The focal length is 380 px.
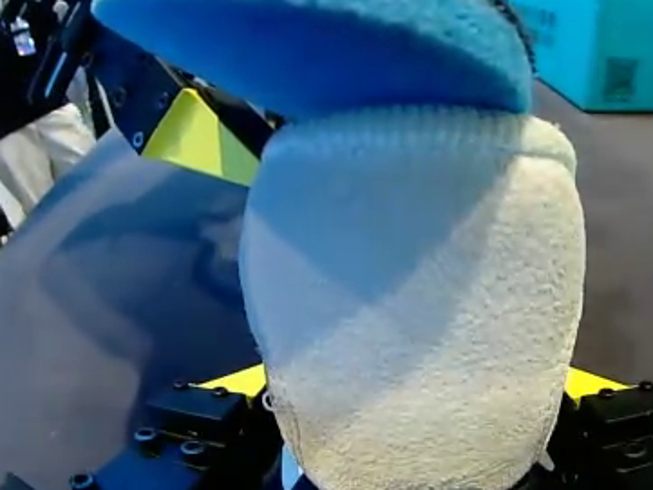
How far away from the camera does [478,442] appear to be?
0.062m

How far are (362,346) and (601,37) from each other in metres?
0.363

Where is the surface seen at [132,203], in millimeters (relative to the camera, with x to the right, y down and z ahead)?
(-177, -34, 311)

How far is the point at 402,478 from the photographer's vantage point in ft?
0.214

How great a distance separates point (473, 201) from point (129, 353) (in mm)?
193

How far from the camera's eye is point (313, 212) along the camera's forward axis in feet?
0.199

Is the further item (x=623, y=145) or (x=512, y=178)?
(x=623, y=145)

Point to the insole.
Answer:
[310,17]

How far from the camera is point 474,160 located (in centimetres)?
5.2

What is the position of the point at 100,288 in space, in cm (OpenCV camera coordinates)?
(-15.8, 3.0, 22.8)

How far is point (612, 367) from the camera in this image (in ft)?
0.384

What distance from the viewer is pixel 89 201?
0.340 metres

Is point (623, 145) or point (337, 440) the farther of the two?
point (623, 145)

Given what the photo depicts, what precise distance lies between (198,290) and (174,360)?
47mm

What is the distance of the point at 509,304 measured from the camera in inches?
2.20

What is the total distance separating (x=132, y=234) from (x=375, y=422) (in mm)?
264

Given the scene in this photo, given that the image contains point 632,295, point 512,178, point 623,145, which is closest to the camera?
point 512,178

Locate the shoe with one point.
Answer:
(416, 304)

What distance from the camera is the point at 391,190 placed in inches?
2.21
